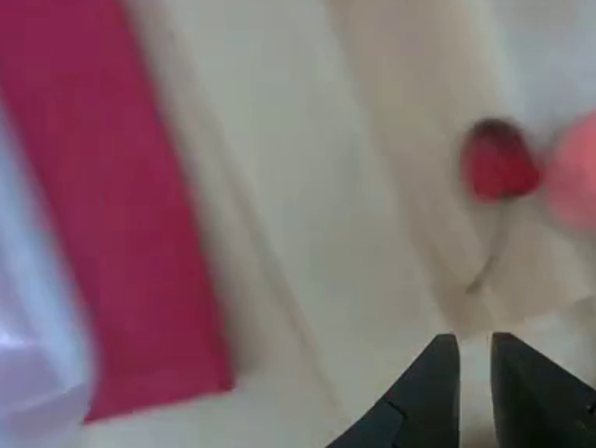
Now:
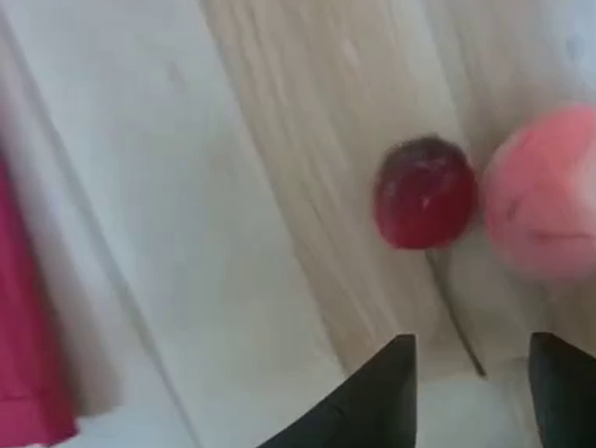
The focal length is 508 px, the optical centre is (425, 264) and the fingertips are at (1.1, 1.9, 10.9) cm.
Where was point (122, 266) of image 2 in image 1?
[274, 248]
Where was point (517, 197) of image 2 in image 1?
[571, 171]
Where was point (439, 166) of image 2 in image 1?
[511, 141]
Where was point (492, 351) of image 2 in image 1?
[560, 293]
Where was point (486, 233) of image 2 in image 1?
[550, 195]
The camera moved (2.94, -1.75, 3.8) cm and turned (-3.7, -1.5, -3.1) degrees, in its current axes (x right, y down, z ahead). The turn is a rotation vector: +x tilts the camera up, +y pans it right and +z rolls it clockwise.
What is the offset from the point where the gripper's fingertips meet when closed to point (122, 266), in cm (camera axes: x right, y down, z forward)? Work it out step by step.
In image 1: (274, 248)
Lens distortion: small
Without the rotation = (274, 248) rotated by (3.7, 1.5, 3.1) degrees = (290, 208)
Shift in x = 290 - 122 = 168 px
Pixels from centre = 290 - 425 = -135 px
Depth = (focal length * move right - pixels from centre * move ahead) / shift = (508 * 2.94 - (-135) * 3.8) / 168 = (1493.52 - (-513)) / 168 = 2006.52 / 168 = 11.9 cm
Right of the camera = (x - centre x) * depth / focal length = (122 - 425) * 11.9 / 508 = -7.1 cm
Down from the camera = (y - centre y) * depth / focal length = (266 - 264) * 11.9 / 508 = 0.0 cm
Offset = (right, down, depth) - fingertips = (-7.1, 0.0, 11.9) - (1.1, 1.9, 10.9) = (-8.2, -1.9, 1.0) cm
Between the fingers? no
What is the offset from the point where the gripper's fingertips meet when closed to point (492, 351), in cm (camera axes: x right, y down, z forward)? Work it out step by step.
In image 1: (560, 293)
Lens distortion: small
Without the rotation = (560, 293) rotated by (3.7, 1.5, 3.1) degrees = (573, 268)
Shift in y = 268 - 351 = -83 px
Pixels from centre = 268 - 264 = 4 px
Depth = (focal length * move down - pixels from centre * move ahead) / shift = (508 * (-1.75) - 4 * 3.8) / (-83) = (-889 - 15.2) / (-83) = -904.2 / (-83) = 10.9 cm
Right of the camera = (x - centre x) * depth / focal length = (492 - 425) * 10.9 / 508 = 1.4 cm
Down from the camera = (y - centre y) * depth / focal length = (351 - 264) * 10.9 / 508 = 1.9 cm
Offset = (right, down, depth) - fingertips = (1.4, 1.9, 10.9) - (1.1, 1.9, 10.9) = (0.3, 0.0, 0.0) cm
Between the fingers? yes
